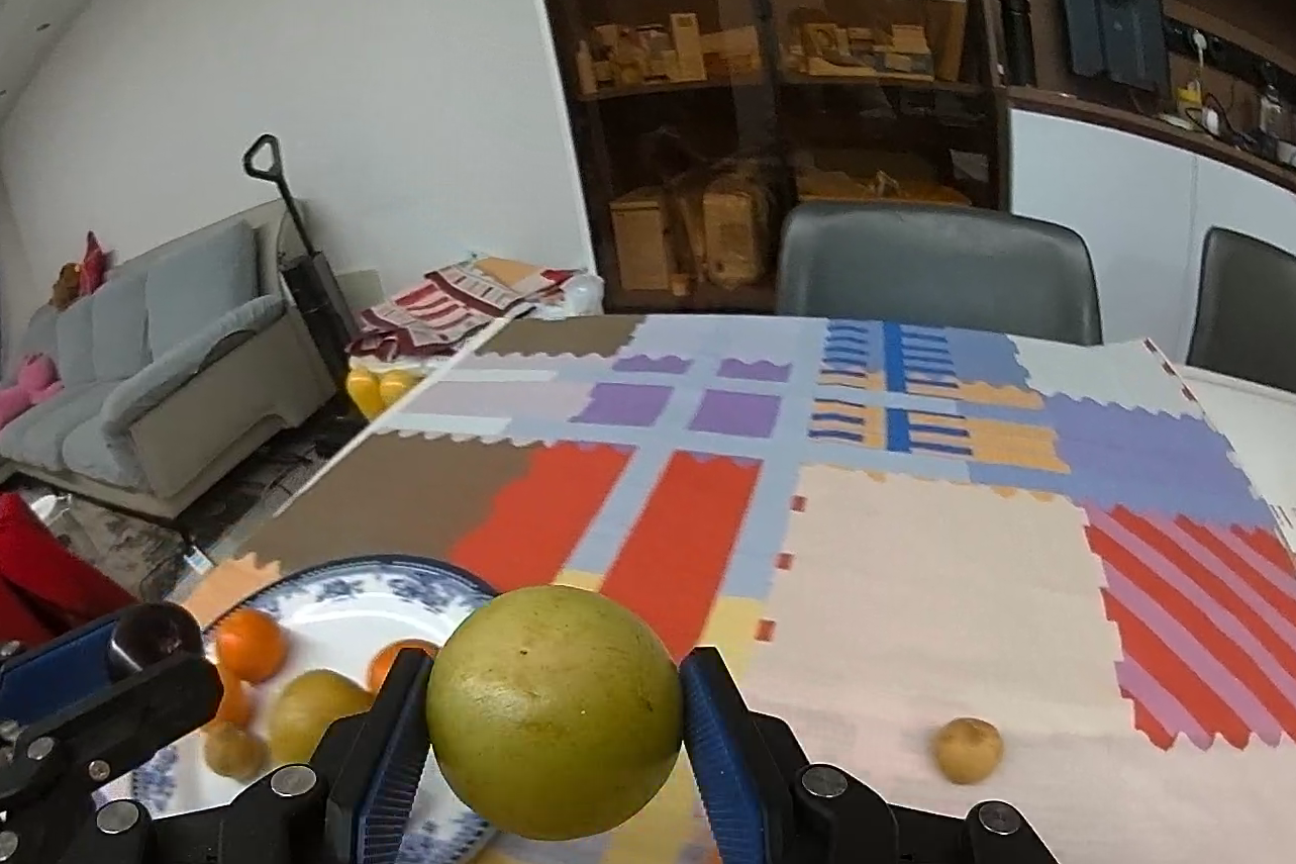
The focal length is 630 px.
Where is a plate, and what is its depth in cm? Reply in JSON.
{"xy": [336, 598], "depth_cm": 33.5}
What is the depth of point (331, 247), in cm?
189.9
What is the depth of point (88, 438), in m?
1.734
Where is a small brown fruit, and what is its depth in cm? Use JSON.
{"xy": [968, 750], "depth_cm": 17.7}
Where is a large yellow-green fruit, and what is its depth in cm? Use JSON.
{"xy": [556, 714], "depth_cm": 9.4}
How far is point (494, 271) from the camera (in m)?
1.569
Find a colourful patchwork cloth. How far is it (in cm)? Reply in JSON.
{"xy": [932, 548], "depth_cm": 29.0}
